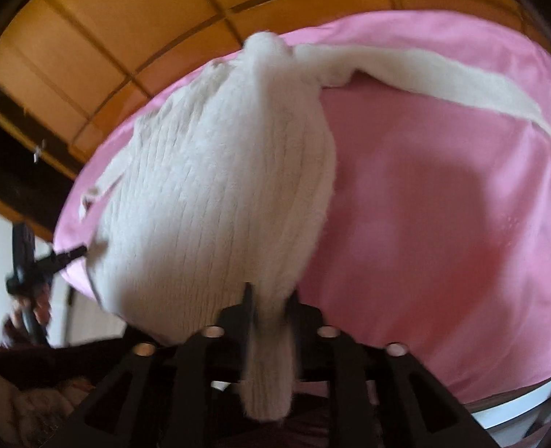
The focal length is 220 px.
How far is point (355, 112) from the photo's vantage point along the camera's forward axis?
0.669 feet

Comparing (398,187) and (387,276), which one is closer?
(387,276)

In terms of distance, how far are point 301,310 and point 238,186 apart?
0.342 feet

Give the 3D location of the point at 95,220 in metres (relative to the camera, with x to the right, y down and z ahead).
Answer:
(-0.384, -0.014, 0.375)

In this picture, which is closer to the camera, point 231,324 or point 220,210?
point 231,324

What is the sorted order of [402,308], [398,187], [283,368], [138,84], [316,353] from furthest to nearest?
[138,84]
[398,187]
[402,308]
[283,368]
[316,353]

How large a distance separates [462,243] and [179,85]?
64.8 centimetres

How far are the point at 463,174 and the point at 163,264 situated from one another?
255 millimetres

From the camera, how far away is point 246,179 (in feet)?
0.537

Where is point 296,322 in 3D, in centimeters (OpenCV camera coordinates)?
(0.8, 3.8, 8.2)

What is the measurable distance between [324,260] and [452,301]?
0.315 feet

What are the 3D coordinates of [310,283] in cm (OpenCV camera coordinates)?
(2.4, 4.1, 15.2)

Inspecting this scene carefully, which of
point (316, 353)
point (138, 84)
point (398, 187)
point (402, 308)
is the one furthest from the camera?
point (138, 84)

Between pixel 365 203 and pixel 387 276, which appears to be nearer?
pixel 387 276

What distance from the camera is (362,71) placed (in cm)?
23.2

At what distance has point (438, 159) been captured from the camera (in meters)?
0.148

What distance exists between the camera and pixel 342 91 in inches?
8.96

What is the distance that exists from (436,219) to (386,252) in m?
0.047

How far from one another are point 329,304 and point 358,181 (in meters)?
0.098

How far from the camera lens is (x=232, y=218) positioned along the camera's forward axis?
0.156 metres

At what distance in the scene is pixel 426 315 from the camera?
0.362 feet

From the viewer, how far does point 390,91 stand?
201 millimetres

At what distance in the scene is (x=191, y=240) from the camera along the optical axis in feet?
0.534
